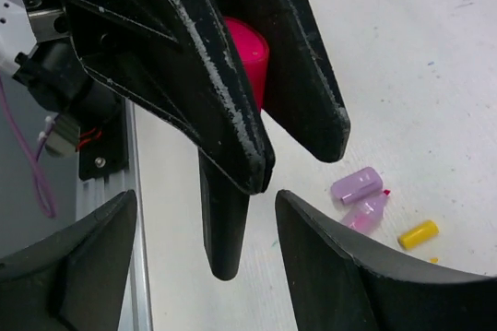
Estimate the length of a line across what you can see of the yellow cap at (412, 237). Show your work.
True span ≈ 3.3 cm
Edge pixels: (400, 245), (436, 225)
Apparent span = √((436 − 400)² + (245 − 225)²) = 41 px
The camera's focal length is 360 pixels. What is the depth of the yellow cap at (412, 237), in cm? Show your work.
Distance = focal length × true span / apparent span = 360 × 3.3 / 41 = 29.0 cm
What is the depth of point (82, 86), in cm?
42.5
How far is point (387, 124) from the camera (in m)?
0.36
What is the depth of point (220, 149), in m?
0.08
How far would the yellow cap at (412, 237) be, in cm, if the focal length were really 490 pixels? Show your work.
Distance = focal length × true span / apparent span = 490 × 3.3 / 41 = 39.4 cm
